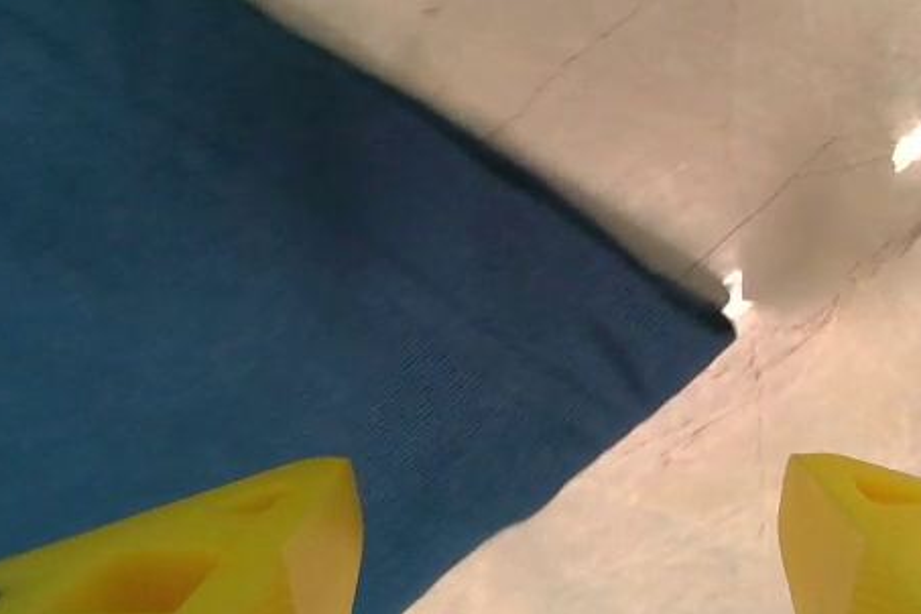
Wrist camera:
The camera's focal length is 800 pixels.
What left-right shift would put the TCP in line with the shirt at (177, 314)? 2.3 in left.
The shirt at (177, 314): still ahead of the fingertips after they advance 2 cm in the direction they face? yes
